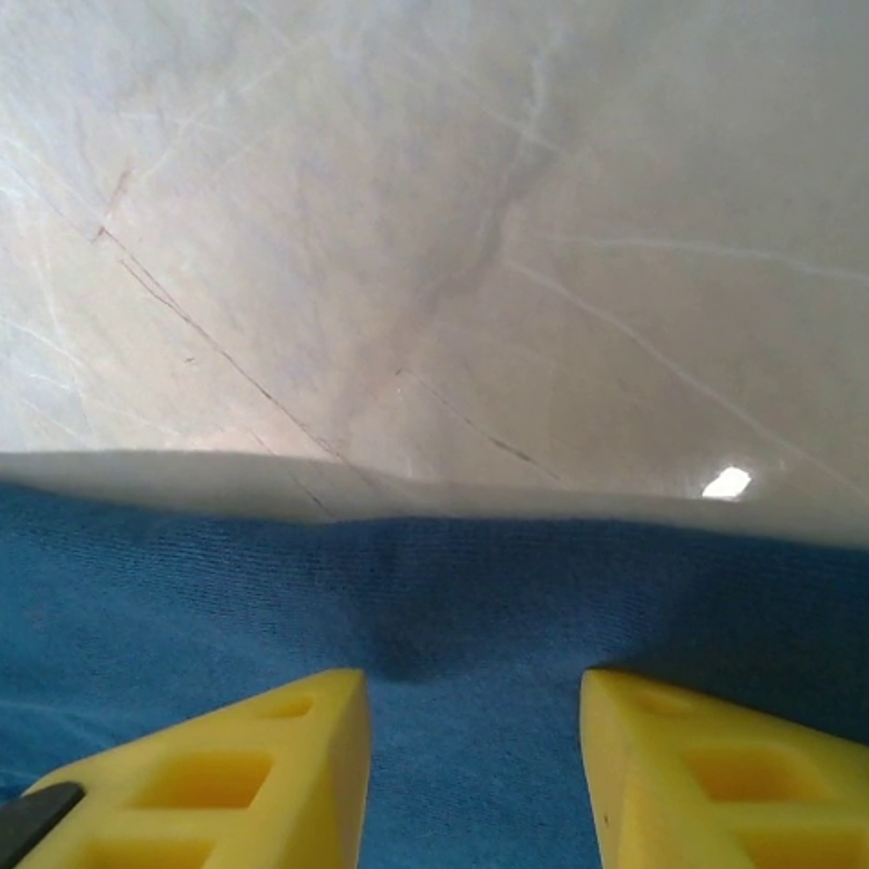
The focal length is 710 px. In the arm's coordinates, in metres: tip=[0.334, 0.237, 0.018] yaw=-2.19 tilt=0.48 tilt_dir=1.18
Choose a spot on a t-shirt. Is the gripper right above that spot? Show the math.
T-shirt: pixel (491, 596)
Spot straight below the gripper: (491, 678)
Offset right in the image: about 0.000 m
Offset up in the image: about 0.015 m
Image right, in the arm's axes = (cos(yaw), sin(yaw)) = (cos(-2.19), sin(-2.19)) = (-0.580, -0.814)
Image up, in the arm's axes = (-sin(yaw), cos(yaw)) = (0.814, -0.580)
Move = offset right * image right + offset up * image up = 0.000 * (-0.580, -0.814) + 0.015 * (0.814, -0.580) = (0.012, -0.009) m
New position = tip + move = (0.334, 0.237) + (0.012, -0.009) = (0.346, 0.228) m
Distance to move = sqrt(0.012^2 + (-0.009)^2) = 0.015 m
Lined up (within 0.02 m)? 0.015 < 0.02, so yes
